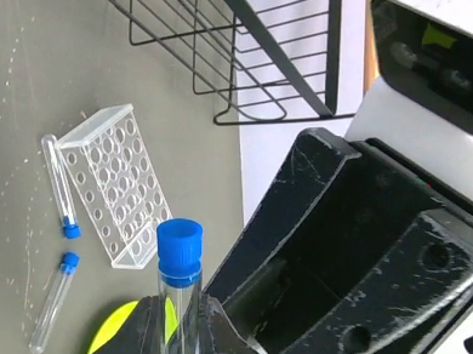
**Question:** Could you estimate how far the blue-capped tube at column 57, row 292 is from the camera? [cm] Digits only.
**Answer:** 40.1

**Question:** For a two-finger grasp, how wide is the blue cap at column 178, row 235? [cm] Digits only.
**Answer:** 1.2

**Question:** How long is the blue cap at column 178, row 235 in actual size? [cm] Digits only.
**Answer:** 1.9

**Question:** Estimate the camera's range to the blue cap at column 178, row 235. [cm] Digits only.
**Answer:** 12.6

